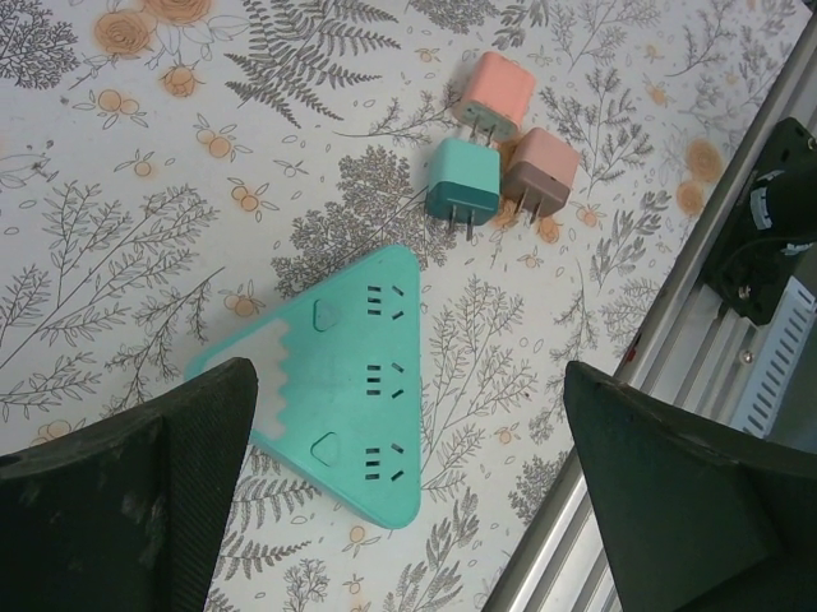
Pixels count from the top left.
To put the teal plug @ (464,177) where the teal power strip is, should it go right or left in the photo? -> left
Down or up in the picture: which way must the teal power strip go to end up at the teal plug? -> up
